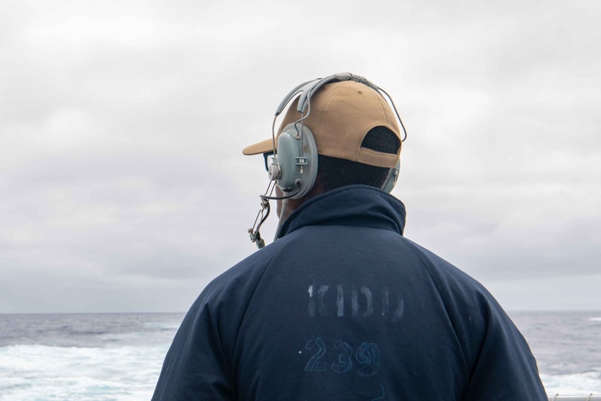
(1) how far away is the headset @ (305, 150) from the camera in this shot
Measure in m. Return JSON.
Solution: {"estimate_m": 1.560}
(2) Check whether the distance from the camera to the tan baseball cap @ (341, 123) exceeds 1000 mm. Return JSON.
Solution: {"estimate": true}
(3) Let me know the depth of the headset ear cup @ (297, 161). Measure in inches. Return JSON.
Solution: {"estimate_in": 61.3}
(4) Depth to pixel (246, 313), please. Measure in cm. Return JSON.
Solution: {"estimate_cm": 145.4}
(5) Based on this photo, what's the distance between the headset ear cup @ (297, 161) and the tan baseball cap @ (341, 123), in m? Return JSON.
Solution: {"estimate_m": 0.084}
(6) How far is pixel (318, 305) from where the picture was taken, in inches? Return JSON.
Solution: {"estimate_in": 56.5}
